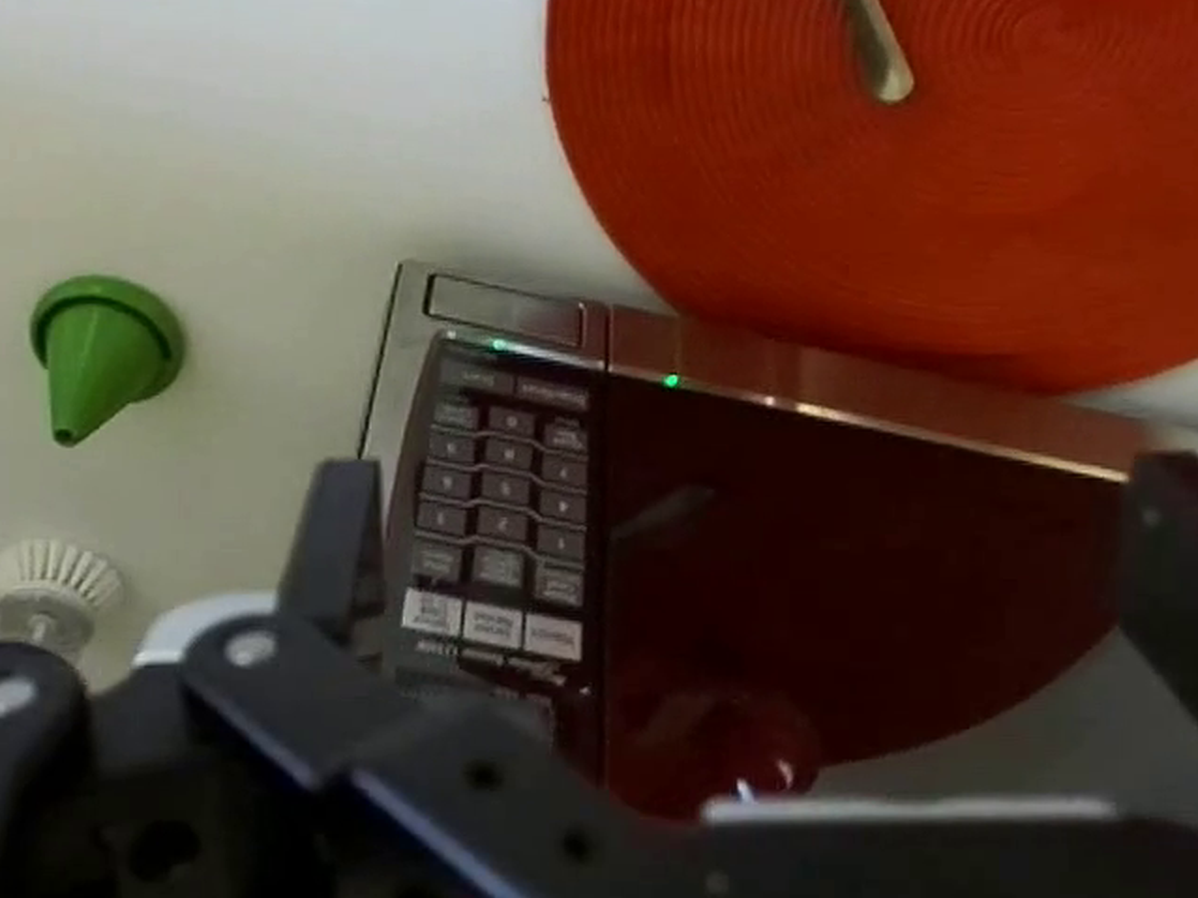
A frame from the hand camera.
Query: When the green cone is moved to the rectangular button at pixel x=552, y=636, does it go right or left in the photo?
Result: right
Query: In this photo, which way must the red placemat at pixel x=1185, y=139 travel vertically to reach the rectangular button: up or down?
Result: down
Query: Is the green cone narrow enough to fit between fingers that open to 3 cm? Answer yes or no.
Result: no
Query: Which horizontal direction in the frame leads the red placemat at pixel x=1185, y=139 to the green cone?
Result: left
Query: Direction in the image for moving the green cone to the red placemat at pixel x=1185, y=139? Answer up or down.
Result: up
